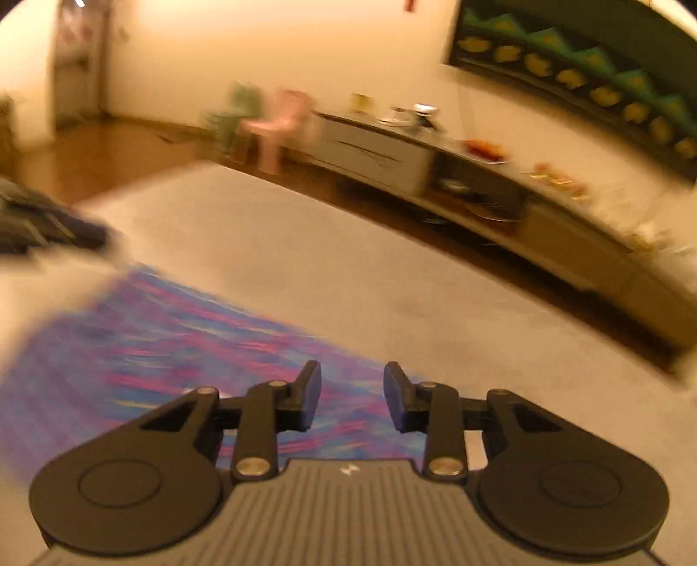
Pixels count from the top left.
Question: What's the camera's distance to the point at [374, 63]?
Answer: Approximately 1.43 m

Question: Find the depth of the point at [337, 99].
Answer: Approximately 1.65 m

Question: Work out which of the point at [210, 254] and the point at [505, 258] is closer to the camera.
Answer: The point at [210, 254]

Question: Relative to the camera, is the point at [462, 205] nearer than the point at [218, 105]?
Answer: Yes

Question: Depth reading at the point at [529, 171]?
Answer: Approximately 1.32 m

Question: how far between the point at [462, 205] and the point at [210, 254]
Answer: Approximately 1.25 m

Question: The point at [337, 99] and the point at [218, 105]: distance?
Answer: Approximately 1.09 m

